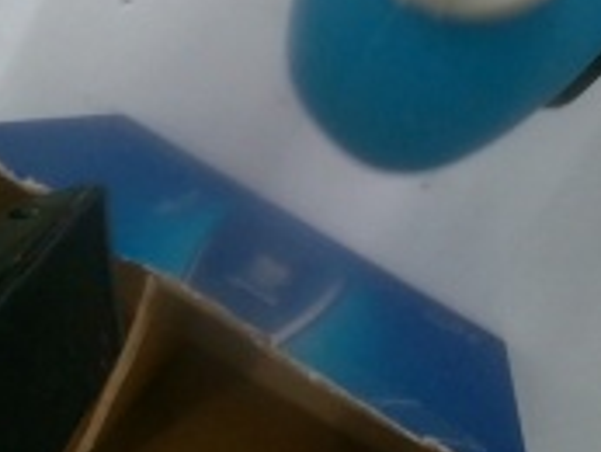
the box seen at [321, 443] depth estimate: 40.9 cm
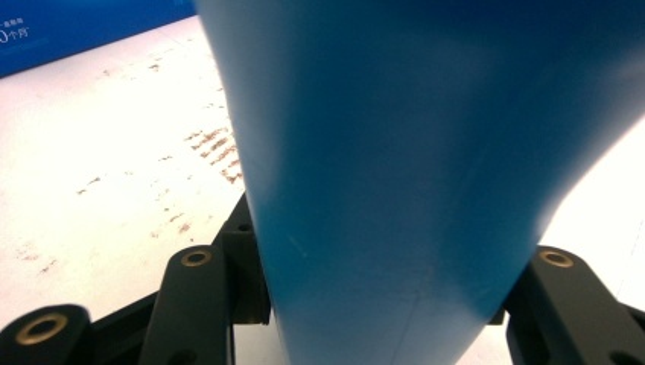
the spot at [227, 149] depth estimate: 23.2 cm
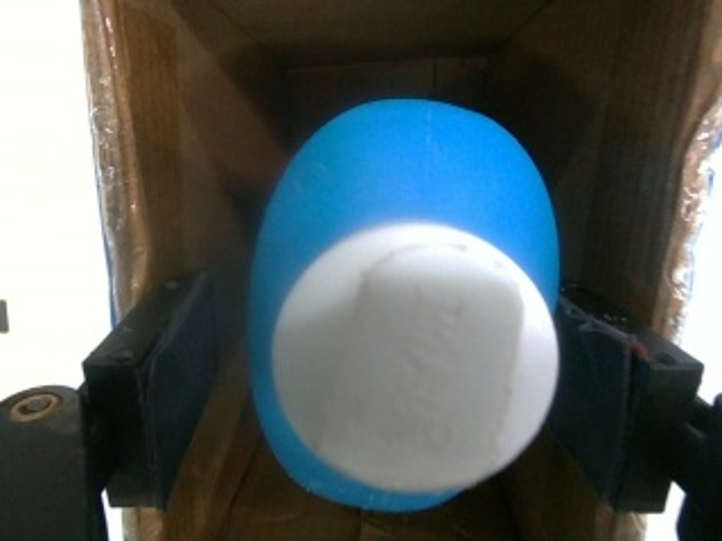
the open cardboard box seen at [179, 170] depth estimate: 10.5 cm
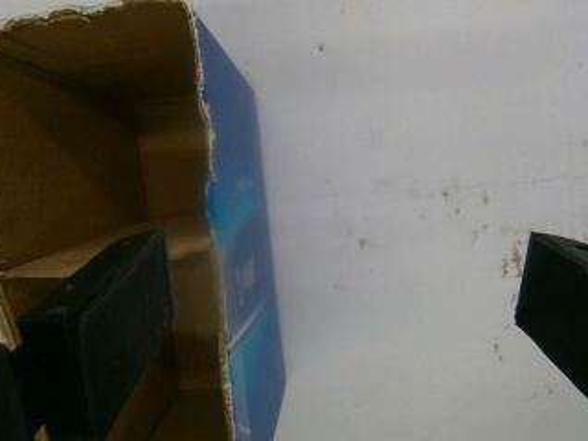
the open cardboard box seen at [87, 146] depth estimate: 24.9 cm
